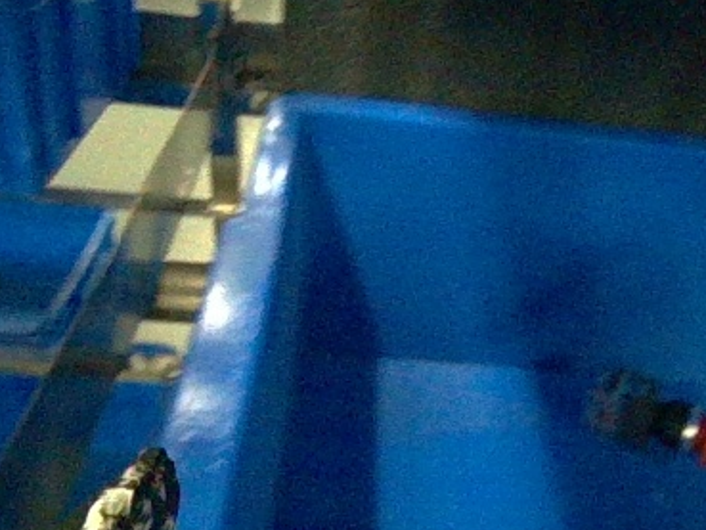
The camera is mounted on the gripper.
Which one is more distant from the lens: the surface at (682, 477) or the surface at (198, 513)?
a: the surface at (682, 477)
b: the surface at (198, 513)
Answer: a
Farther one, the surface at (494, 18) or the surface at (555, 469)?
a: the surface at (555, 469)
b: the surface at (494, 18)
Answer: a
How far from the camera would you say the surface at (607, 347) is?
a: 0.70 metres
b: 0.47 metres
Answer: b
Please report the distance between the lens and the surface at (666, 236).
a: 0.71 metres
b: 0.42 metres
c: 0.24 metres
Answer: b
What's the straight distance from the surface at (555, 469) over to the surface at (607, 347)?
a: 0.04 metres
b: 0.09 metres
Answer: b
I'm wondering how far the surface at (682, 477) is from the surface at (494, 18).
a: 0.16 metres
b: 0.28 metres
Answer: b
